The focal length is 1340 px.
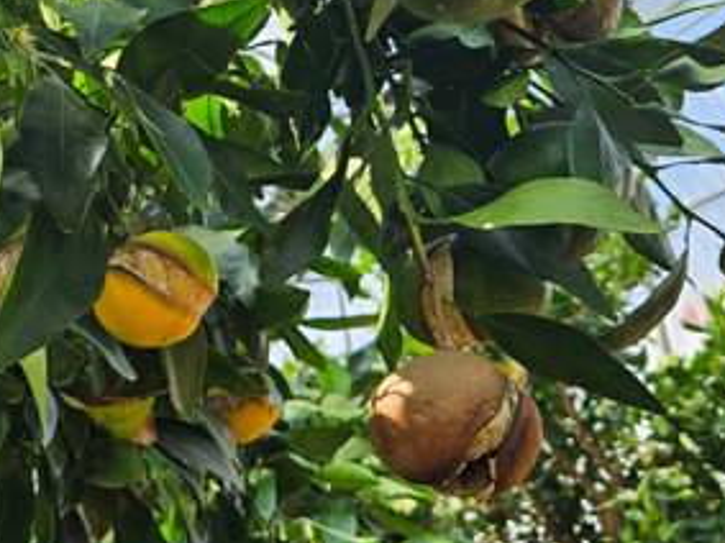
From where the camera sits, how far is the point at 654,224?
51 centimetres

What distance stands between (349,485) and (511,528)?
1563mm

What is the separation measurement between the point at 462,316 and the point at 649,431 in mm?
2121

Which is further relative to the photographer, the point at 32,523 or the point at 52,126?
the point at 32,523

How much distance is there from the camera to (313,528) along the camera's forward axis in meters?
1.34

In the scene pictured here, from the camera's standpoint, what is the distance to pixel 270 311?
795 mm

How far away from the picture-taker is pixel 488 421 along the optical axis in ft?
1.88

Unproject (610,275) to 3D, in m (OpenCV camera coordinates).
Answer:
(0.50, 0.00, 2.84)

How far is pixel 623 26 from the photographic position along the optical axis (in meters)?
0.76

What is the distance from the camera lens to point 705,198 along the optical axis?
25.7ft

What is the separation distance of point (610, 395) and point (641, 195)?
0.55ft

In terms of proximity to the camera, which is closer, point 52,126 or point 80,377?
point 52,126

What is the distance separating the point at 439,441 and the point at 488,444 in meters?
0.02

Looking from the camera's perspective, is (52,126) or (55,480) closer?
(52,126)

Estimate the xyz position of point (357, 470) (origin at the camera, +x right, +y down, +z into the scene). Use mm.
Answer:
(-7, 182, 1256)

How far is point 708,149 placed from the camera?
2.01ft

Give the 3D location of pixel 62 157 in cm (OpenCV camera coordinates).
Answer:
(-11, -4, 47)

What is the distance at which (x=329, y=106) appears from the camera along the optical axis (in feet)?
2.28

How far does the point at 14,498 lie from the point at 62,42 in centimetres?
26

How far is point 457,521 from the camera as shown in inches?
101

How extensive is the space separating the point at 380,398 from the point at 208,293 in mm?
89
